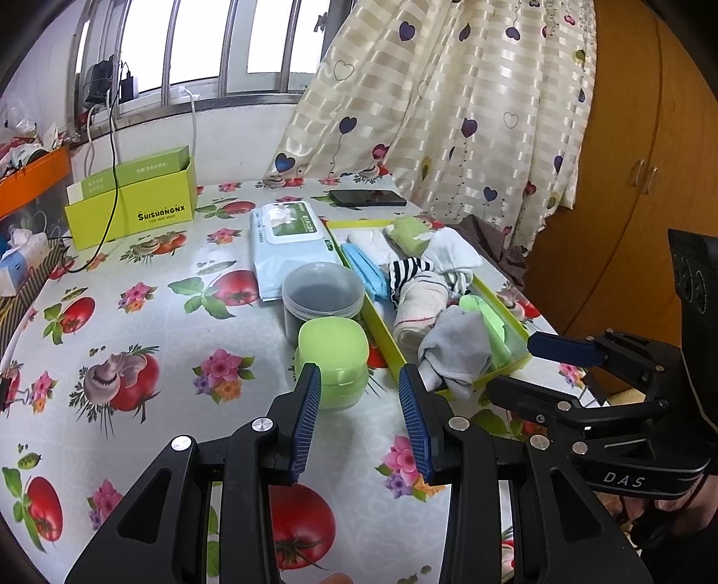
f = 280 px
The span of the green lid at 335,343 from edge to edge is 47 millimeters.
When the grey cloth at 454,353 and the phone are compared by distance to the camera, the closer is the grey cloth.
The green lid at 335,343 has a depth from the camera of 185 millimeters.
